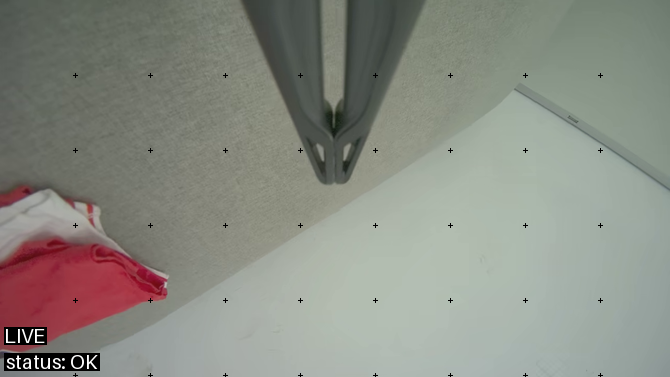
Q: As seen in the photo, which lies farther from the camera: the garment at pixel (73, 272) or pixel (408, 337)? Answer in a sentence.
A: In terms of distance to the camera, between the garment at pixel (73, 272) and pixel (408, 337) the larger belongs to pixel (408, 337).
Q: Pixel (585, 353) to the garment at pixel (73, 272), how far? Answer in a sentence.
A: As the crow flies, pixel (585, 353) to the garment at pixel (73, 272) is 87.3 cm.
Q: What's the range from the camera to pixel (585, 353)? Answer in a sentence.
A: Seen from the camera, pixel (585, 353) lies at a depth of 53.5 cm.
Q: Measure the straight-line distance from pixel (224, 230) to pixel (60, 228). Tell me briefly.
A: The distance separating pixel (224, 230) and pixel (60, 228) is roughly 15.2 cm.
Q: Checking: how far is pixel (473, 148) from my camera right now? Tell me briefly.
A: From the lens, pixel (473, 148) is about 83.1 cm away.
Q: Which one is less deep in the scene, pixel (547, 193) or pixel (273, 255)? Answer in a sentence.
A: Between pixel (547, 193) and pixel (273, 255), the one that comes first in depth is pixel (273, 255).
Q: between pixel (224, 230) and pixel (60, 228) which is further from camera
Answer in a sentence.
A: Seen from the camera, of pixel (224, 230) and pixel (60, 228) the further one is pixel (224, 230).
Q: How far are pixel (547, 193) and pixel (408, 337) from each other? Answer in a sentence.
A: Taking depth into account, pixel (547, 193) and pixel (408, 337) are 61.0 cm apart.
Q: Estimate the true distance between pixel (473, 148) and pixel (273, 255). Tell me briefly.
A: The distance separating pixel (473, 148) and pixel (273, 255) is roughly 69.9 cm.
